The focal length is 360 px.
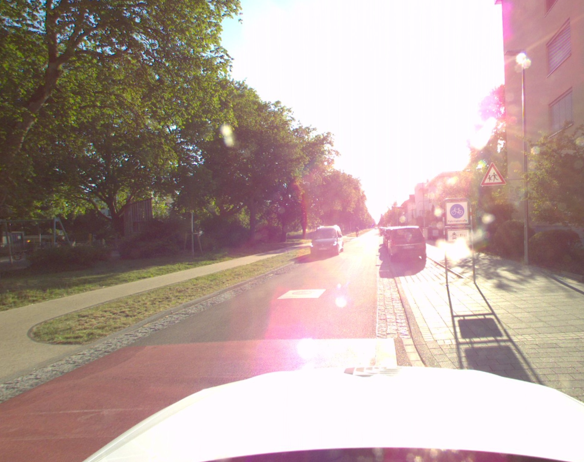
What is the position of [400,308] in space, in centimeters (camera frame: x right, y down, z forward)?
(219, 153, 686)

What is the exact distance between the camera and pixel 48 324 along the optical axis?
24.6 ft

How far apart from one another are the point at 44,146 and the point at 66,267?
16.0 ft

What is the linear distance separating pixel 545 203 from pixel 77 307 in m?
11.9

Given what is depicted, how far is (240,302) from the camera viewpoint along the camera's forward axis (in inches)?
346

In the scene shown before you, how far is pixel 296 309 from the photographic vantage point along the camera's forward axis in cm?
730

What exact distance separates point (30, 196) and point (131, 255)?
459 centimetres

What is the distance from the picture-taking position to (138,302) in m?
9.19

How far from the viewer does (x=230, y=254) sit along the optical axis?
2261 centimetres

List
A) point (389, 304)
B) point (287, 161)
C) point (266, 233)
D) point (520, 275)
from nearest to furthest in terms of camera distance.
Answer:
point (389, 304)
point (520, 275)
point (287, 161)
point (266, 233)

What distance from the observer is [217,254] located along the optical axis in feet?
74.8

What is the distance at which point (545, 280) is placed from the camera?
7.76 metres

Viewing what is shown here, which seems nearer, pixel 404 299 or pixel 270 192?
pixel 404 299

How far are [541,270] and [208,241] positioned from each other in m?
21.1

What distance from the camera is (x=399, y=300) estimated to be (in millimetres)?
7673

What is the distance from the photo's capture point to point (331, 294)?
8855 millimetres

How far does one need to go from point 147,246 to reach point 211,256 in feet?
10.5

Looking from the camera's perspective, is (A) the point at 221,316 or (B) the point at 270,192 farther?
(B) the point at 270,192

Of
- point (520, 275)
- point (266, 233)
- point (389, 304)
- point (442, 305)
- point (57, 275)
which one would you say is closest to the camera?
point (442, 305)

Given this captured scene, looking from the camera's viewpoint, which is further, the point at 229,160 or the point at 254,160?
the point at 229,160

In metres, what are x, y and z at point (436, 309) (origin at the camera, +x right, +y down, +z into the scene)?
(2.71, 1.44, 6.27)

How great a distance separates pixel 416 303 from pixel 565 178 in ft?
17.3

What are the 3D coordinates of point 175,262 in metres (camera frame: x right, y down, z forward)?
(-5.15, 1.43, 18.15)
